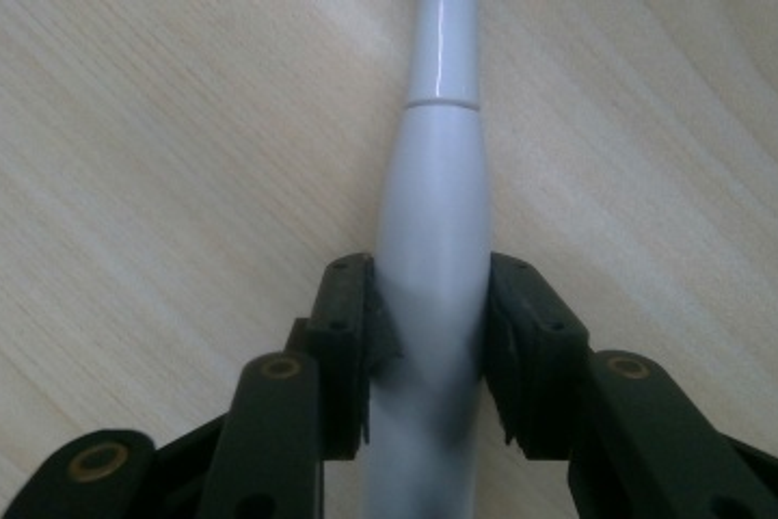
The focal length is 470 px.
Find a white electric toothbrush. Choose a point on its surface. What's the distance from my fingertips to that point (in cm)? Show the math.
Where the fingertips would meet: pixel (418, 295), depth ~ 11.2 cm
White electric toothbrush: pixel (437, 217), depth ~ 8.4 cm
Forward = object depth - fingertip depth = 8.4 - 11.2 = -2.8 cm
Right of the fingertips ~ 0.1 cm
Down from the fingertips ~ -1.6 cm
Straight-line distance = sqrt(forward**2 + right**2 + down**2) = sqrt((-2.8)**2 + 0.1**2 + (-1.6)**2) = 3.2 cm
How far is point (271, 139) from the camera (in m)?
0.11
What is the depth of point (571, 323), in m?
0.07
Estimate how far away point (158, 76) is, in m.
0.11
